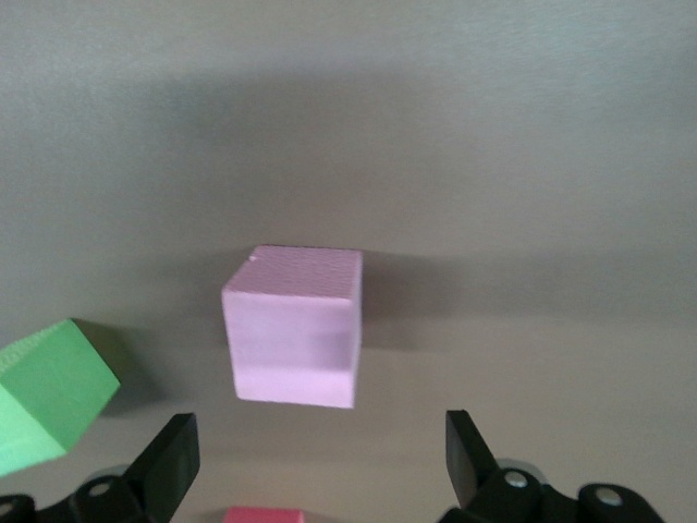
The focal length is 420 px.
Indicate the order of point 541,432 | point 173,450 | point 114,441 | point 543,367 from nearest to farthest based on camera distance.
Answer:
point 173,450
point 543,367
point 541,432
point 114,441

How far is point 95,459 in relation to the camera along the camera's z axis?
1.096 ft

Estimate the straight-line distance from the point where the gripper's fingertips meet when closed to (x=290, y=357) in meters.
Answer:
0.044

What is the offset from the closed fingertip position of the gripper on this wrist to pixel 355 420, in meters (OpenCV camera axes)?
(0.014, 0.049, 0.128)

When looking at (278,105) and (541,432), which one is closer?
(278,105)

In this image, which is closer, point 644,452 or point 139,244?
point 139,244

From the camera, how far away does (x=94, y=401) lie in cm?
27.3

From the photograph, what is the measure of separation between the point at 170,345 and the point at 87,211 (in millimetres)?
98

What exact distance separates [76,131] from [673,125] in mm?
306

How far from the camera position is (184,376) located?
29.0 cm

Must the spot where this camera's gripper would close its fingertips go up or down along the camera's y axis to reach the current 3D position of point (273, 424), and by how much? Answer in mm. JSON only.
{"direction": "down", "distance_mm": 55}

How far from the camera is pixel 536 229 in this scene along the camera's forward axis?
22.6 centimetres

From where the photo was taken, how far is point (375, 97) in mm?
207

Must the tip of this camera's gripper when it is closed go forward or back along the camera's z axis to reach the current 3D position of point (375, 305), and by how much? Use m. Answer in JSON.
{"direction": "forward", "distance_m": 0.090}

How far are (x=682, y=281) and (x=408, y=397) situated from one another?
6.75 inches

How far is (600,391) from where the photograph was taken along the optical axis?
0.865ft

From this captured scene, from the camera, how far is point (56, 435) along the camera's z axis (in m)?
0.242

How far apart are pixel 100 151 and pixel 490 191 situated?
213mm

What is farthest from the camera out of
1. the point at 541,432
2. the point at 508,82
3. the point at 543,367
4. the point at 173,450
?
the point at 541,432

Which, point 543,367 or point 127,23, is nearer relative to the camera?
point 127,23

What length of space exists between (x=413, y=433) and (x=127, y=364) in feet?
0.668

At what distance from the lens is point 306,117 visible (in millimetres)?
214

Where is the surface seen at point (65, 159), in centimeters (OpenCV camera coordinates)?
(-16.1, -5.8, 23.5)

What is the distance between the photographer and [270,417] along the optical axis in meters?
0.298

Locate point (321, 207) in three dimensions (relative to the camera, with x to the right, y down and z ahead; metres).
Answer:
(-0.016, -0.031, 0.233)

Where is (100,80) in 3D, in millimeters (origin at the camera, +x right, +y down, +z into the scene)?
(-129, -95, 216)

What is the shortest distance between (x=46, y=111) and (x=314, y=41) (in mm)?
151
